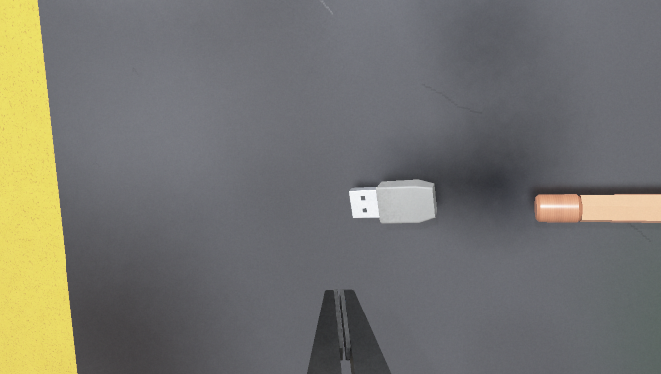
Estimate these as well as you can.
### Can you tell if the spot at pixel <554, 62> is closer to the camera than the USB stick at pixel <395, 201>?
yes

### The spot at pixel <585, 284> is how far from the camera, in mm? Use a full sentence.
Relative to the camera, the spot at pixel <585, 284> sits at a depth of 163 mm.

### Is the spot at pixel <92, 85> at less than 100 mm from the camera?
no

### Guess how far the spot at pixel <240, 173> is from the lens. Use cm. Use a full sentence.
In this image, the depth of the spot at pixel <240, 173> is roughly 19.7 cm.

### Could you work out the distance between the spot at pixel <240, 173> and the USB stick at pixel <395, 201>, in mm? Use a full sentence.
The distance from the spot at pixel <240, 173> to the USB stick at pixel <395, 201> is 76 mm.

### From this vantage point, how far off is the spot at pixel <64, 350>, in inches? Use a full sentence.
The distance between the lens and the spot at pixel <64, 350> is 76.7 in.

